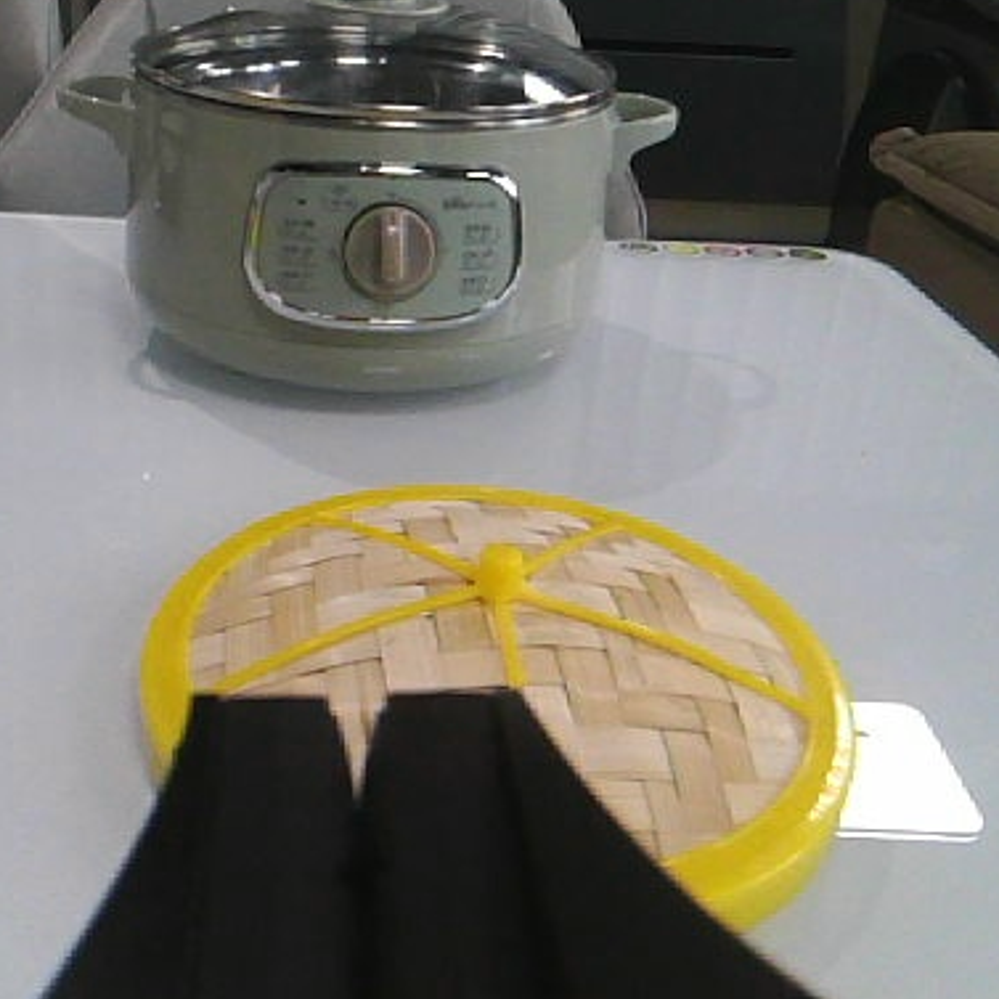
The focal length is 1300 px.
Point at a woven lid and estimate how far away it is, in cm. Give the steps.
Position in the image: (674, 679)
Edges: (190, 575), (848, 769)
Size in pixels = √((848 − 190)² + (769 − 575)²) = 686 px
Physical size ≈ 21.4 cm
Distance = focal length × physical size / size in pixels = 1300 × 21.4 / 686 = 40.6 cm
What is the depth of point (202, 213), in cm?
59.2
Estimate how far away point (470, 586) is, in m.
0.406
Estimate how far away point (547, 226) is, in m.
0.601
